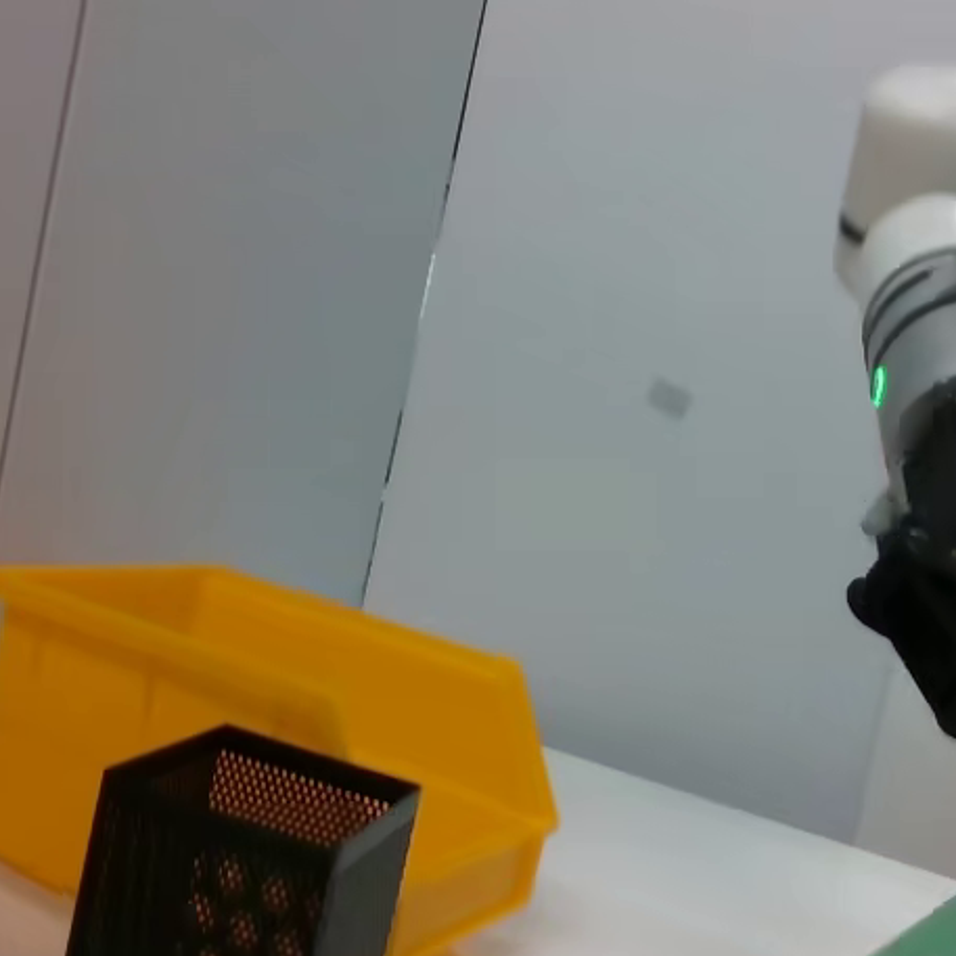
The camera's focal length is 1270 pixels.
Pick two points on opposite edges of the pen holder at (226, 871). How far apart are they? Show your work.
Real size ≈ 9.6 cm
Edges: (84, 853), (394, 913)
Size in pixels = sqrt((394 - 84)^2 + (913 - 853)^2) = 316 px
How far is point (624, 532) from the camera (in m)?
0.964
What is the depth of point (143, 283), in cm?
66.9
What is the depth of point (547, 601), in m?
0.975
